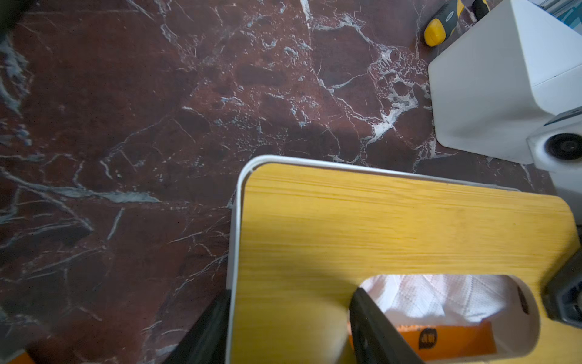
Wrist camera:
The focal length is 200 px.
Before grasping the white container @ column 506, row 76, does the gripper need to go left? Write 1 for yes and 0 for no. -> 0
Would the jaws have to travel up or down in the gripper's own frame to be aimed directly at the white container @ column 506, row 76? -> up
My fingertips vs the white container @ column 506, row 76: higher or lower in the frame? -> lower
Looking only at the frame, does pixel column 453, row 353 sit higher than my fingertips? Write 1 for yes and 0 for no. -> 0
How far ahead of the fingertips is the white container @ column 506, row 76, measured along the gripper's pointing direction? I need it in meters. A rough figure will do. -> 0.16 meters
